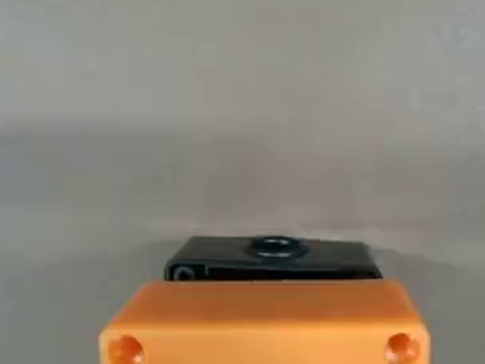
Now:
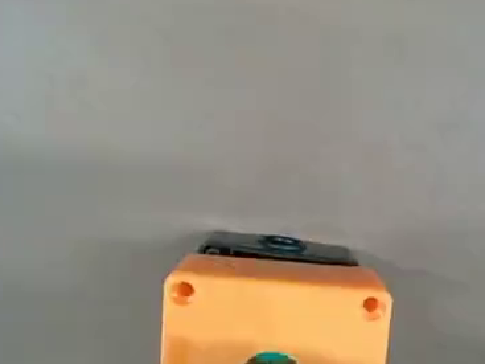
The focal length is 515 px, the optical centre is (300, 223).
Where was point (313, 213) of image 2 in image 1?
[313, 204]
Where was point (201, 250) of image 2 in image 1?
[167, 272]
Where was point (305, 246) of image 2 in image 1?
[308, 248]
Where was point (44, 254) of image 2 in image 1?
out of view
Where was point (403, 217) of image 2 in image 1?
[430, 198]
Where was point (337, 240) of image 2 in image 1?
[347, 235]
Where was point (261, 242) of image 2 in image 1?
[246, 251]
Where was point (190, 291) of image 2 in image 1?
[138, 349]
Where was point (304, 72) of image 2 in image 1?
[282, 18]
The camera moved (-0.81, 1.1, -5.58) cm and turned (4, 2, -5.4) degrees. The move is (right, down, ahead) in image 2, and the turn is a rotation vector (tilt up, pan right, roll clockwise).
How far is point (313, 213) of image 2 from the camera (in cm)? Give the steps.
Match in image 1: (313, 204)
Lens distortion: small
Corrected for the turn = (313, 204) rotated by (-4, -2, 5.4) degrees = (295, 240)
Shift in y = 240 - 213 = 27 px
Pixels from centre = 240 - 223 = 17 px
Depth = (focal length × move down - pixels from centre × move ahead) / shift = (515 × 1.1 - 17 × (-5.58)) / 27 = (566.5 - (-94.86)) / 27 = 661.36 / 27 = 24.5 cm
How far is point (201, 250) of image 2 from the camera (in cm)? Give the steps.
Match in image 1: (167, 272)
Lens distortion: small
Corrected for the turn = (167, 272) rotated by (-4, -2, 5.4) degrees = (141, 295)
Shift in x = 141 - 201 = -60 px
Pixels from centre = 141 - 300 = -159 px
Depth = (focal length × move right - pixels from centre × move ahead) / shift = (515 × (-0.81) - (-159) × (-5.58)) / (-60) = (-417.15 - 887.22) / (-60) = -1304.37 / (-60) = 21.7 cm
